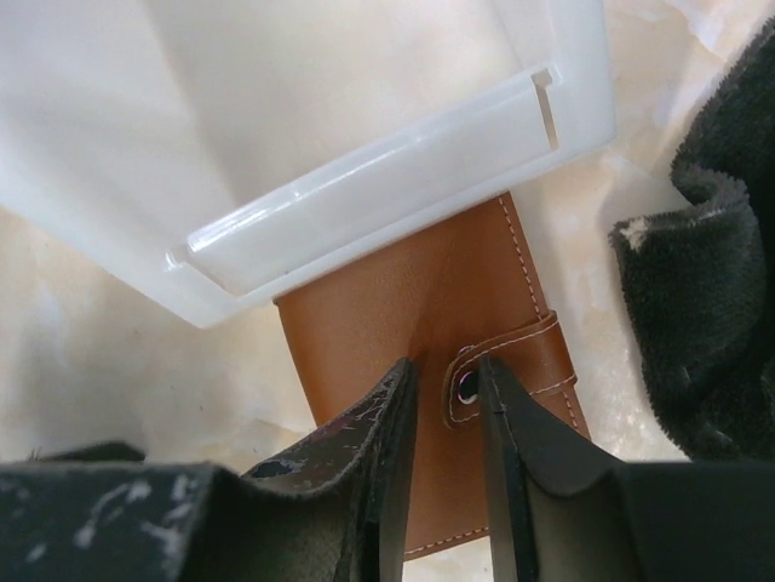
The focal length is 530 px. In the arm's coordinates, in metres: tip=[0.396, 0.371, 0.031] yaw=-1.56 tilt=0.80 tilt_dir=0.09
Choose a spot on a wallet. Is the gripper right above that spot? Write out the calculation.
Wallet: at (436, 302)
Where the gripper would land: (451, 365)
Offset right in the picture ≈ -0.004 m
Offset up in the picture ≈ 0.018 m
Picture right, in the arm's axes = (cos(yaw), sin(yaw)) = (cos(-1.56), sin(-1.56)) = (0.011, -1.000)
Picture up, in the arm's axes = (-sin(yaw), cos(yaw)) = (1.000, 0.011)
Move = offset right × picture right + offset up × picture up = -0.004 × (0.011, -1.000) + 0.018 × (1.000, 0.011) = (0.018, 0.004) m
Goal = tip + move = (0.396, 0.371) + (0.018, 0.004) = (0.414, 0.375) m
Distance to move = √(0.018² + 0.004²) = 0.018 m
Lined up (within 0.02 m)? 0.018 < 0.02, so yes
